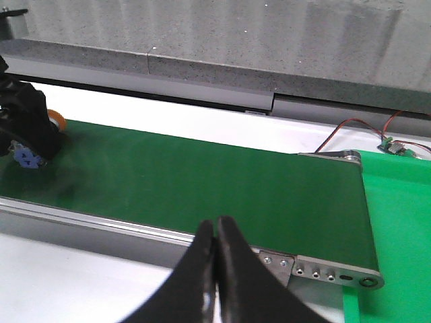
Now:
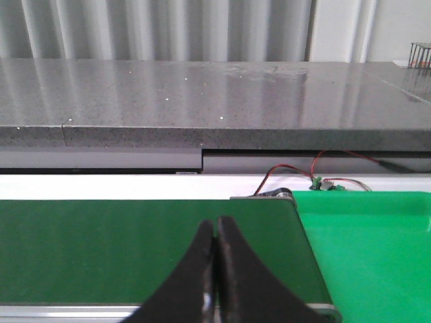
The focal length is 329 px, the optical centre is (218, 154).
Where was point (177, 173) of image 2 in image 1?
[246, 112]
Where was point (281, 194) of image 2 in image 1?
[349, 156]
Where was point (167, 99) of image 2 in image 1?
[246, 31]
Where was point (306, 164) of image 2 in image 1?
[379, 121]
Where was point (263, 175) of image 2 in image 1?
[333, 126]
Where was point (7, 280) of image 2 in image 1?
[112, 197]
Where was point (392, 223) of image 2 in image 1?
out of view
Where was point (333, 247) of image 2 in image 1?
[388, 211]
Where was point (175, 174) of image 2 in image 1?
[244, 113]
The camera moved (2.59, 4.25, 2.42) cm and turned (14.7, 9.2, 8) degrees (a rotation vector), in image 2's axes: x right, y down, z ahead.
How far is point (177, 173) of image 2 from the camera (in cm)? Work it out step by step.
Match in image 1: (246, 112)
Lens distortion: small
Corrected for the turn = (246, 112) rotated by (-14.7, -9.2, -8) degrees = (193, 197)
Shift in y = 197 - 173 = 24 px
Pixels from centre = 197 - 154 = 43 px
Depth = (focal length × move down - pixels from centre × move ahead) / shift = (329 × 4.25 - 43 × 2.42) / 24 = (1398.25 - 104.06) / 24 = 1294.19 / 24 = 53.9 cm
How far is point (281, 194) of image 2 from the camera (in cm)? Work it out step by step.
Match in image 1: (349, 156)
Lens distortion: small
Corrected for the turn = (349, 156) rotated by (-14.7, -9.2, -8) degrees = (299, 226)
Shift in y = 226 - 194 = 32 px
Pixels from centre = 226 - 154 = 72 px
Depth = (focal length × move down - pixels from centre × move ahead) / shift = (329 × 4.25 - 72 × 2.42) / 32 = (1398.25 - 174.24) / 32 = 1224.01 / 32 = 38.3 cm
